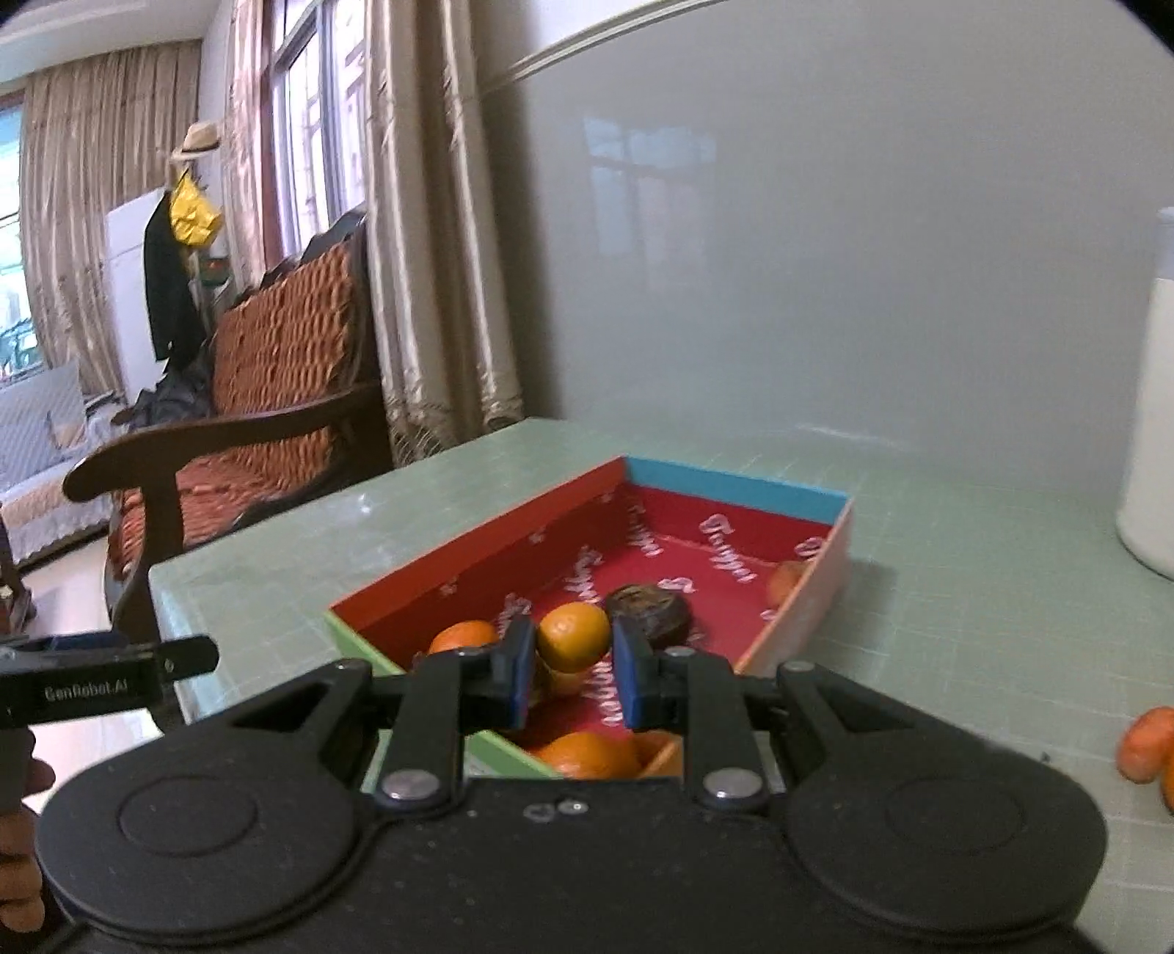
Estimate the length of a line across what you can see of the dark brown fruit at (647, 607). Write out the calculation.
Physical size: about 4.3 cm
Edge pixels: (617, 589), (689, 634)
Size in the image = sqrt((689 - 617)^2 + (634 - 589)^2) = 85 px
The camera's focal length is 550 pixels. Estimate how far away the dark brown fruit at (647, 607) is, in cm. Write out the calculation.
Distance = focal length * physical size / size in the image = 550 * 4.3 / 85 = 27.8 cm
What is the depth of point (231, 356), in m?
1.636
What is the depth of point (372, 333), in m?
0.869
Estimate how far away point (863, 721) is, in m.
0.073
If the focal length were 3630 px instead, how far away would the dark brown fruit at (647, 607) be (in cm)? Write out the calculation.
Distance = focal length * physical size / size in the image = 3630 * 4.3 / 85 = 183.6 cm
